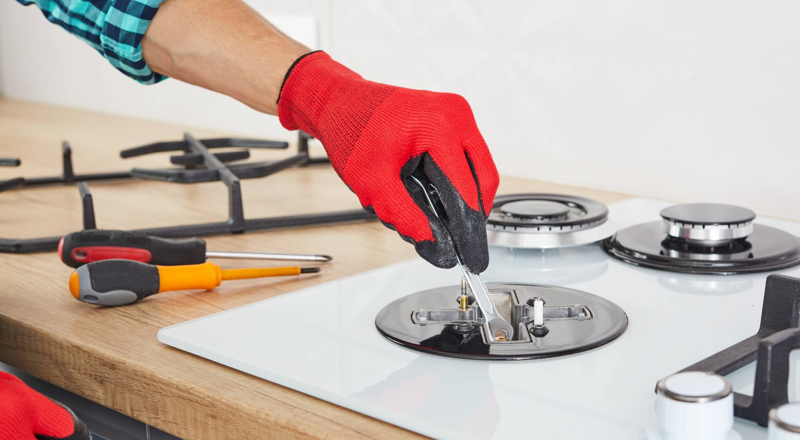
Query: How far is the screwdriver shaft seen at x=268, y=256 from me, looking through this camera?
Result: roughly 858mm
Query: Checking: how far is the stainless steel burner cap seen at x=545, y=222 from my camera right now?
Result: roughly 871mm
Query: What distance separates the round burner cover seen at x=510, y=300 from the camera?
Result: roughly 746mm
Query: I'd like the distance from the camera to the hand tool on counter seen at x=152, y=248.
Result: roughly 831mm
